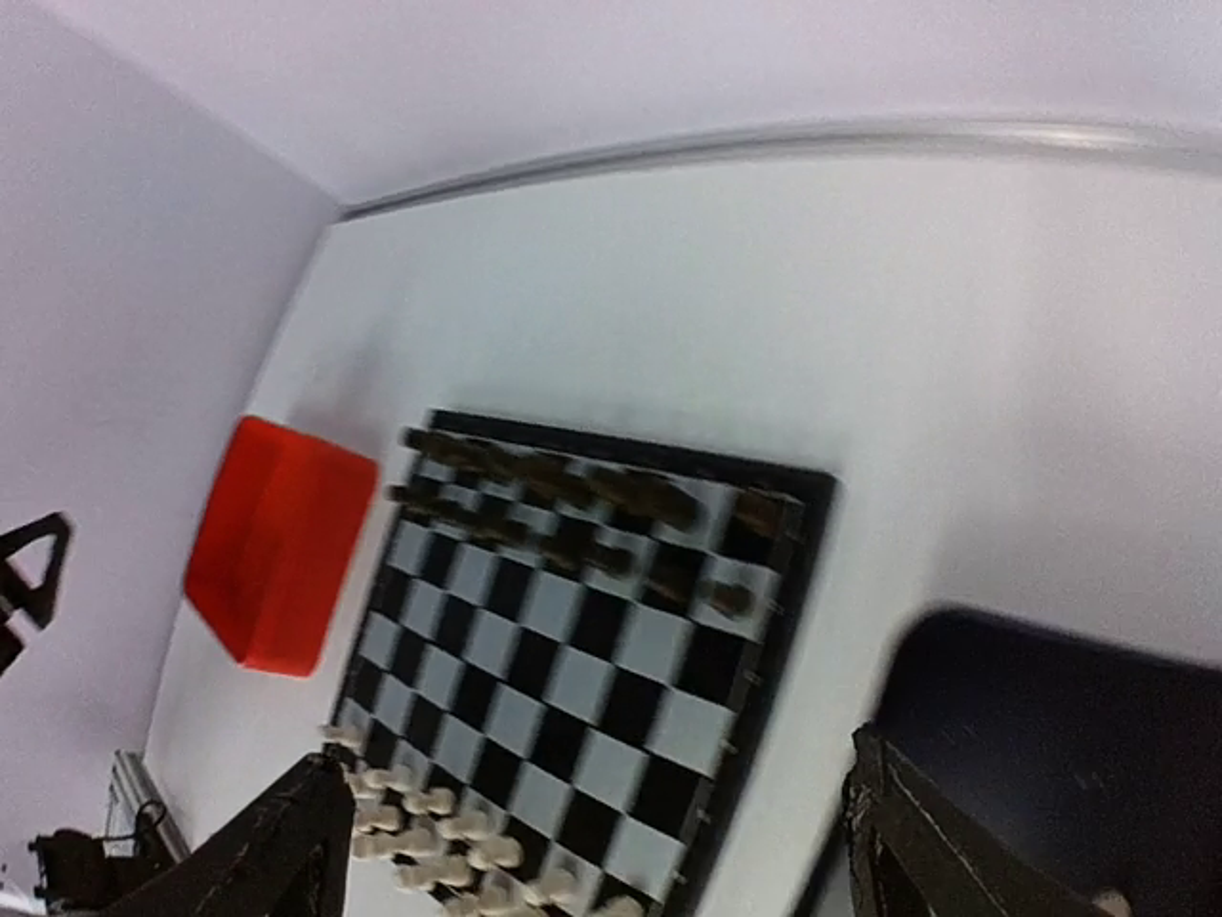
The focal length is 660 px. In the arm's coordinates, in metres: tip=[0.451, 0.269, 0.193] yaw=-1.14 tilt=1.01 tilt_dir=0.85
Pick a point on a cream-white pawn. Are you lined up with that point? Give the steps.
Cream-white pawn: at (493, 851)
Spot straight below the gripper: (853, 740)
Offset right in the image ≈ -0.183 m
Offset up in the image ≈ -0.053 m
Image right, in the arm's axes = (cos(yaw), sin(yaw)) = (cos(-1.14), sin(-1.14)) = (0.418, -0.909)
Image up, in the arm's axes = (-sin(yaw), cos(yaw)) = (0.909, 0.418)
Move = offset right × image right + offset up × image up = -0.183 × (0.418, -0.909) + (-0.053) × (0.909, 0.418) = (-0.125, 0.144) m
Target = tip + move = (0.451, 0.269) + (-0.125, 0.144) = (0.326, 0.413) m
Distance to move = √((-0.125)² + 0.144²) = 0.191 m
Lined up (within 0.02 m)? 0.191 ≥ 0.02, so no
